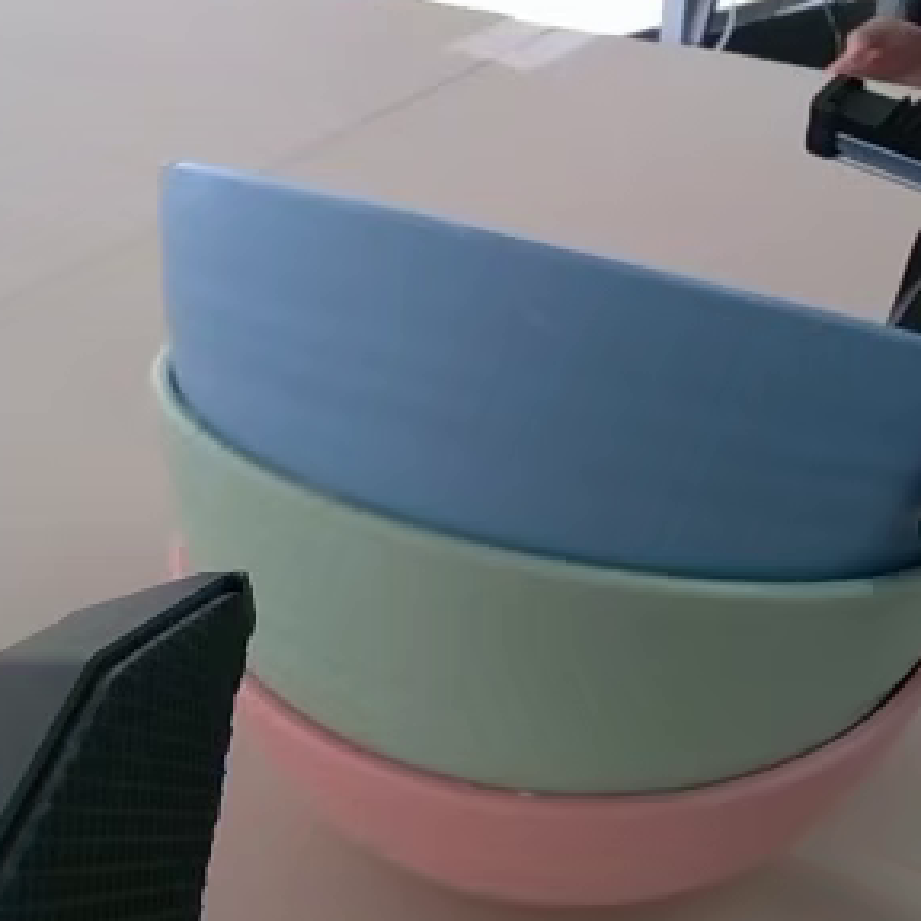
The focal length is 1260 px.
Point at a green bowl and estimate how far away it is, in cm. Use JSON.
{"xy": [478, 663], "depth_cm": 16.5}
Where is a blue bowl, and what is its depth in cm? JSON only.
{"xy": [462, 382], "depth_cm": 14.8}
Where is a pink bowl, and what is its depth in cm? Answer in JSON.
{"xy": [542, 849], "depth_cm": 18.1}
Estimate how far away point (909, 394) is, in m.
0.155
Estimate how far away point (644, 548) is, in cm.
15.6
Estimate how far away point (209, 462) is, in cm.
17.4
